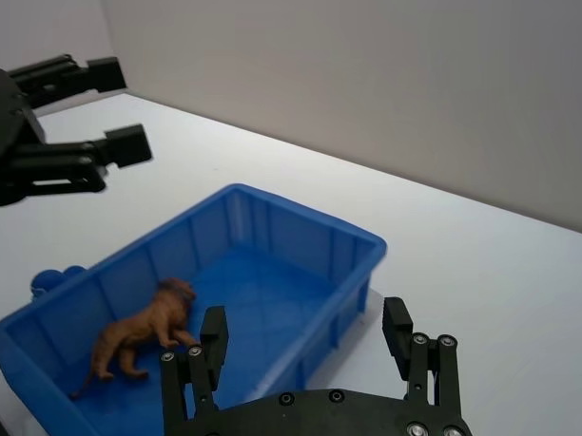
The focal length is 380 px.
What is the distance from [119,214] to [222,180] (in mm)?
142

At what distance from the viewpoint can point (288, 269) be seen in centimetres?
38.3

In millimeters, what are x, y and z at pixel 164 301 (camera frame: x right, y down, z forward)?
(-103, 69, 307)

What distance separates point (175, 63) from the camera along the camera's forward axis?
71.3cm

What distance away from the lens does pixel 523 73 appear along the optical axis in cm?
39.3

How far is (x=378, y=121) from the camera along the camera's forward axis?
20.48 inches

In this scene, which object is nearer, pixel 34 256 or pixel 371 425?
pixel 371 425

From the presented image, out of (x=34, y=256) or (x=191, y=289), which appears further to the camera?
(x=34, y=256)

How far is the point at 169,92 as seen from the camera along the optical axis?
0.767 metres

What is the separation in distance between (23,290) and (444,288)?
0.415 metres

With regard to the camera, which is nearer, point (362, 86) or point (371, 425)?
point (371, 425)

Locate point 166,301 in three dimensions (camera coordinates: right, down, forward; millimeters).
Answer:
(-102, 69, 308)

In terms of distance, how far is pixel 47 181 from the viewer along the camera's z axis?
0.585ft

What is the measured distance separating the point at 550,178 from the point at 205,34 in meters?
0.557

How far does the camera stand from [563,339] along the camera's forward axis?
0.312 metres

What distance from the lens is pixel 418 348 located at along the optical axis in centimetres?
14.8

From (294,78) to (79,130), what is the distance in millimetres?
417
